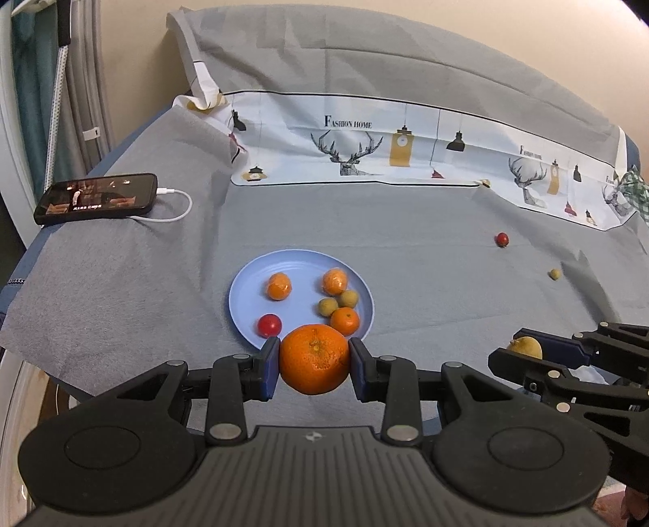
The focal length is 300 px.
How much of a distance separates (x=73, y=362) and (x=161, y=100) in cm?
93.1

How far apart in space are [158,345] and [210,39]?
0.704 metres

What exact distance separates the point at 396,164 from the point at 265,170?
0.362 meters

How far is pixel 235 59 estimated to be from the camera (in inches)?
22.75

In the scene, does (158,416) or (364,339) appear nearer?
(158,416)

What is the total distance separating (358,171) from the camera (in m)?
0.741

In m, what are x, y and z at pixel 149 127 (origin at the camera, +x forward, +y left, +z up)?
(0.391, 0.269, 0.231)

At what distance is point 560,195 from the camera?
81.9cm

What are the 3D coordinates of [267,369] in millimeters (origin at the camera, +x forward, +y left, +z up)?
(106, 18, -36)

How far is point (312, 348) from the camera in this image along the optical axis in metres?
0.133

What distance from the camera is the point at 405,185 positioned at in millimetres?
713

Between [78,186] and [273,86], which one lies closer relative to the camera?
[78,186]

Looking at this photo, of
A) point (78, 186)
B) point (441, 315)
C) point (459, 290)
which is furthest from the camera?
point (459, 290)

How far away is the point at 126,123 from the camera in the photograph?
2.667 ft

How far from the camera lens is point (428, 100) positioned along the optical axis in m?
0.675

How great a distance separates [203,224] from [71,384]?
30.7 centimetres

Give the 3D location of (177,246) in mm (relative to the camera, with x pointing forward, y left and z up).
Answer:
(354, 176, 31)

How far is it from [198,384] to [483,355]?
441 millimetres

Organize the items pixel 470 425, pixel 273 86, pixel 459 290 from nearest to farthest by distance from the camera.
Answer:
1. pixel 470 425
2. pixel 459 290
3. pixel 273 86

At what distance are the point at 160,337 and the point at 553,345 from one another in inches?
13.04

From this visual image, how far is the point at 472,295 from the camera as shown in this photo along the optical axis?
49.4cm

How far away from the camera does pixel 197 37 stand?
1.744ft

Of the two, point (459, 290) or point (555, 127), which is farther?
point (555, 127)
